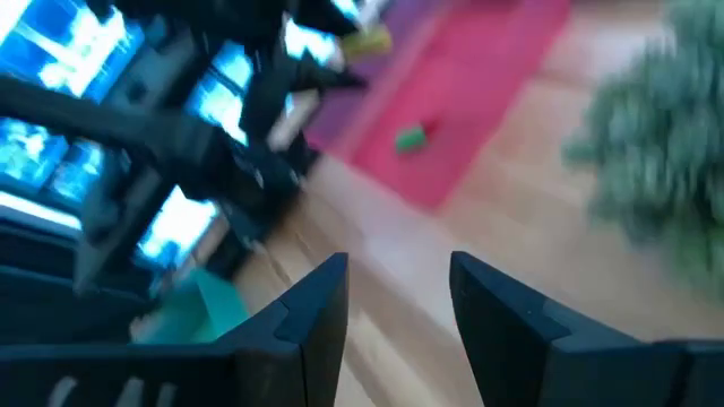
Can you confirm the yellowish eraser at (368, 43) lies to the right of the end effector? no
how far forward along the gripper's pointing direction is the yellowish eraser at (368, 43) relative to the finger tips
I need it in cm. The yellowish eraser at (368, 43) is 29.0 cm ahead.
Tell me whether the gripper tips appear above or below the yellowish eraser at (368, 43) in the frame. In the frame, the gripper tips are below the yellowish eraser at (368, 43).
